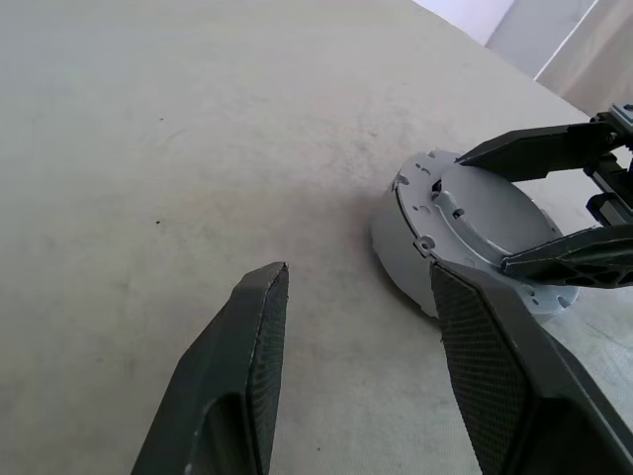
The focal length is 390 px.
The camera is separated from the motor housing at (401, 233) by 16.6 centimetres.
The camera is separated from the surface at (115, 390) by 11.7 centimetres.
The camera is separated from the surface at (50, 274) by 13.5 centimetres.
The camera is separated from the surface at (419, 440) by 14.1 centimetres.
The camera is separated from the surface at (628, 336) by 22.7 centimetres.
